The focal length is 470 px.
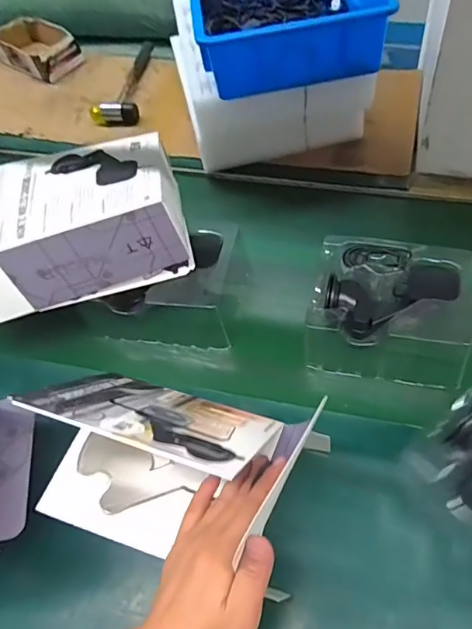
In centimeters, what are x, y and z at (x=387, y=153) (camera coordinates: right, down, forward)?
(26.4, -27.5, 80.9)

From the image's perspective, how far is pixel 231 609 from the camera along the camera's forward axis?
1.029 ft

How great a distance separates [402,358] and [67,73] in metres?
0.97

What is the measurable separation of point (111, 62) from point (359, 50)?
2.223 feet

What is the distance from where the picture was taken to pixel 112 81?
1059 millimetres

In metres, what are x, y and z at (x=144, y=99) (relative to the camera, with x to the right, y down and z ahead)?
(-0.178, -0.424, 1.001)

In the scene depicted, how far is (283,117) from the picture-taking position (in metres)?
0.78

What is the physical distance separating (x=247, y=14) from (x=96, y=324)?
57.0cm

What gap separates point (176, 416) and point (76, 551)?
215 millimetres

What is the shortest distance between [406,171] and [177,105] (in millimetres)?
480

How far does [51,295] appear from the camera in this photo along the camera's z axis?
0.60 metres

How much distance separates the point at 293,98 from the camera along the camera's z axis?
2.461 feet

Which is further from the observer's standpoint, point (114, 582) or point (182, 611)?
point (114, 582)

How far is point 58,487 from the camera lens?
17.97 inches

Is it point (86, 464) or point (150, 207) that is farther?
point (150, 207)

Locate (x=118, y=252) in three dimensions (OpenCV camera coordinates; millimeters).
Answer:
(-133, -69, 568)

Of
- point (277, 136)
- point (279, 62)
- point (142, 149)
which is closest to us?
point (142, 149)

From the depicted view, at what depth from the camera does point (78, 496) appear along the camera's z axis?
44.5cm

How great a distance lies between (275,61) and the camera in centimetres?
68.7

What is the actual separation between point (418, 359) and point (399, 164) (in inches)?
15.16

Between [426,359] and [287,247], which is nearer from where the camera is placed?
[426,359]

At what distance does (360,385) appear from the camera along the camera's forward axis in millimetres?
583

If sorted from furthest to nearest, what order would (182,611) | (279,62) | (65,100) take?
(65,100)
(279,62)
(182,611)
